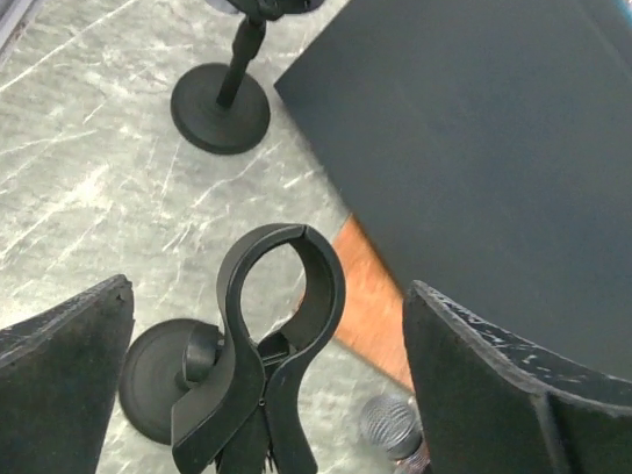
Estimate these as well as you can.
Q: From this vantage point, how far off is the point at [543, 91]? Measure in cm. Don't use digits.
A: forty centimetres
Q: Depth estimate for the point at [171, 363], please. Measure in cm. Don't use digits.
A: forty-four centimetres
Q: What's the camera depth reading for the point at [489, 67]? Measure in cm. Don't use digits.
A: forty-two centimetres
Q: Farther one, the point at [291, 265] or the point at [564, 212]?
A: the point at [291, 265]
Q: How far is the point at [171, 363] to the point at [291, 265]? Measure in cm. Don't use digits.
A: sixteen centimetres
